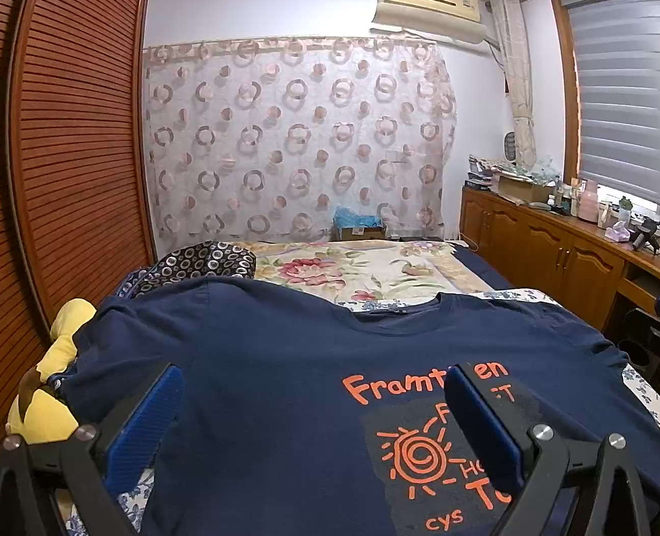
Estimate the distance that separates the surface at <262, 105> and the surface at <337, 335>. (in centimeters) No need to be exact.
191 cm

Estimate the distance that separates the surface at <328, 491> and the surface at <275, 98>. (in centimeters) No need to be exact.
211 cm

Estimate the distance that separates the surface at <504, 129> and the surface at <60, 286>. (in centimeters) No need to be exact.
284 cm

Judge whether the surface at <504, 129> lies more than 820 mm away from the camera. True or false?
True

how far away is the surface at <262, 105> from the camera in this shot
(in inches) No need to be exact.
72 in

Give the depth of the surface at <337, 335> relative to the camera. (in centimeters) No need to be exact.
37 cm

